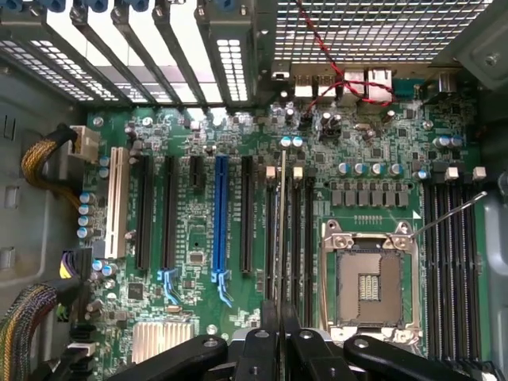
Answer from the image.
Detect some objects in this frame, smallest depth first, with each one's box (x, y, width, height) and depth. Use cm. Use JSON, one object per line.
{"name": "multicolored cable bundle", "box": [0, 284, 57, 97], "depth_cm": 16.5}
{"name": "multicolored cable bundle", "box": [21, 124, 59, 85], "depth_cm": 18.8}
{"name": "multicolored cable bundle", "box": [60, 252, 18, 27], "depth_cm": 21.5}
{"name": "silver heat sink", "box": [132, 322, 62, 42], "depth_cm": 23.5}
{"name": "blue expansion slot", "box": [211, 156, 21, 151], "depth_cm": 23.6}
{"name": "black memory slot", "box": [424, 184, 17, 174], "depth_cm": 23.6}
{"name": "black memory slot", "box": [450, 184, 18, 175], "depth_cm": 23.6}
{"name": "black memory slot", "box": [436, 185, 18, 174], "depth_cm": 23.8}
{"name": "black memory slot", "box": [302, 177, 13, 150], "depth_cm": 24.0}
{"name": "black memory slot", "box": [462, 186, 19, 173], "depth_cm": 24.1}
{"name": "white expansion slot", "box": [105, 147, 24, 112], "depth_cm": 24.1}
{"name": "black memory slot", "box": [291, 181, 11, 133], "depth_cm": 24.5}
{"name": "green computer motherboard", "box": [82, 98, 407, 281], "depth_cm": 24.6}
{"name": "black memory slot", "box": [161, 156, 18, 113], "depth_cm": 24.6}
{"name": "black memory slot", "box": [240, 156, 15, 118], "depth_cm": 24.7}
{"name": "black memory slot", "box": [135, 156, 19, 115], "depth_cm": 24.8}
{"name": "black expansion slot", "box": [189, 156, 16, 34], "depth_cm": 24.8}
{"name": "black memory slot", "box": [265, 184, 10, 115], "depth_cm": 24.8}

